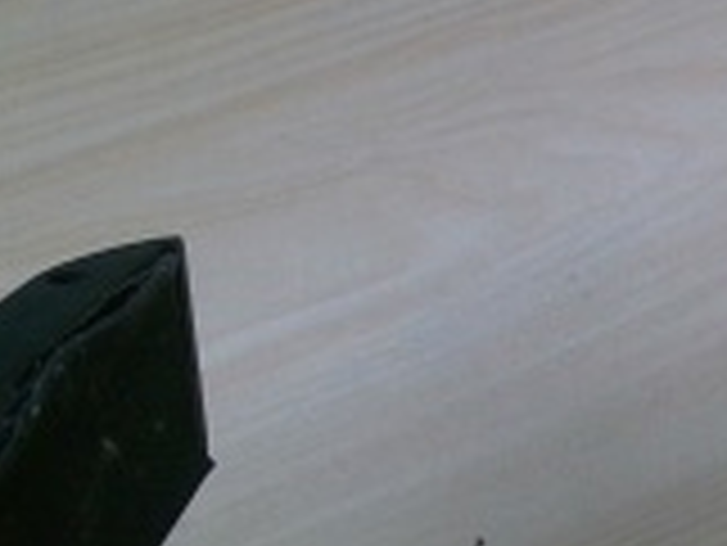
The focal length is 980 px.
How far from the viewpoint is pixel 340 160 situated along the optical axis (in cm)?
23.7

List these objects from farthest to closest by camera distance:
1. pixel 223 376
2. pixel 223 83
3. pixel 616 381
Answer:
pixel 223 83 > pixel 223 376 > pixel 616 381

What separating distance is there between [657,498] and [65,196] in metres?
0.15

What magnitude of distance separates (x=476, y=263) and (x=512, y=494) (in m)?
0.05

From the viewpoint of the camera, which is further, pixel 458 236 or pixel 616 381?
pixel 458 236

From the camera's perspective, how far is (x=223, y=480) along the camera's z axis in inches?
8.29

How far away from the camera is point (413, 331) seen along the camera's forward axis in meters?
0.21

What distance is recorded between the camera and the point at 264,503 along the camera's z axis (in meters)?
0.21

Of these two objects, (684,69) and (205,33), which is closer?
(684,69)

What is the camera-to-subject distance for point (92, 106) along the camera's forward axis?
25.8 cm

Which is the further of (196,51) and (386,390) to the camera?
(196,51)

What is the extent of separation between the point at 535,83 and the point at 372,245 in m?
0.06

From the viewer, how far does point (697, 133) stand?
0.22 m

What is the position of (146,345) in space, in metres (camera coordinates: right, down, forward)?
(-0.017, 0.006, 0.087)

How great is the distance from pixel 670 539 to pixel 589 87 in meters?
0.11

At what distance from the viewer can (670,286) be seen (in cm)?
20.5

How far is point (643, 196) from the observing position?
0.705ft

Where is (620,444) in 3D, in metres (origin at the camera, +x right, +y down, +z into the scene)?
(0.052, 0.035, 0.194)

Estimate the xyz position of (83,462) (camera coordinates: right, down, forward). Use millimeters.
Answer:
(-20, 14, 80)

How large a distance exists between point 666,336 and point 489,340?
37 millimetres

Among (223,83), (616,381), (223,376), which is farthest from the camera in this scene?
(223,83)

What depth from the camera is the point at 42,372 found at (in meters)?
0.08

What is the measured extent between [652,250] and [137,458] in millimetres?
148
